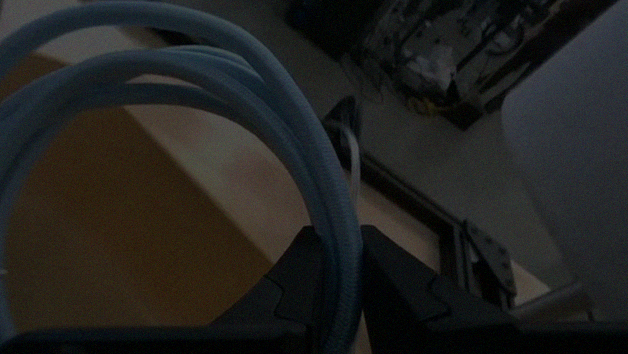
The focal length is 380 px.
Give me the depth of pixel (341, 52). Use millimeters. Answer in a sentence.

Pixel (341, 52) sits 2889 mm from the camera.

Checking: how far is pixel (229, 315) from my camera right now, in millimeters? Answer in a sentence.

Seen from the camera, pixel (229, 315) lies at a depth of 61 mm.

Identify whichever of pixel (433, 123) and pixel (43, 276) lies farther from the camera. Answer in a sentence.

Of pixel (433, 123) and pixel (43, 276), the more remote from the camera is pixel (433, 123).

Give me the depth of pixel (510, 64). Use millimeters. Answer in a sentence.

From where the picture was taken, pixel (510, 64) is about 3344 mm away.

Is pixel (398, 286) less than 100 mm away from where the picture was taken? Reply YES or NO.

YES

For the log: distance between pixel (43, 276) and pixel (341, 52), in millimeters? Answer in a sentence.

A straight line from pixel (43, 276) to pixel (341, 52) would be 2901 mm long.

